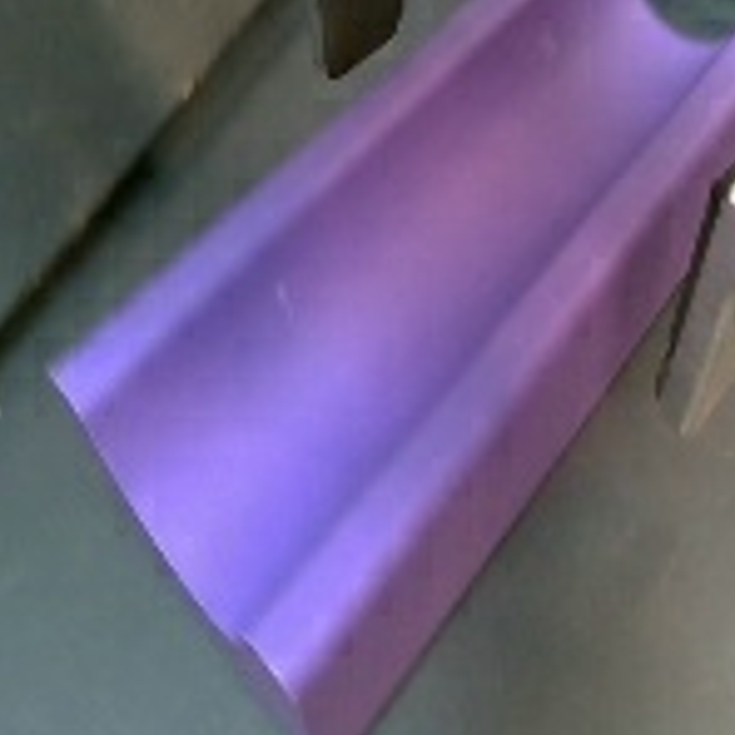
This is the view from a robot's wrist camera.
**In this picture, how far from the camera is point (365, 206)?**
149 mm

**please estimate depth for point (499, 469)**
125 mm

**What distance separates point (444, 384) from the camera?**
140 mm

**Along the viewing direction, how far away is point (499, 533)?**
138 mm

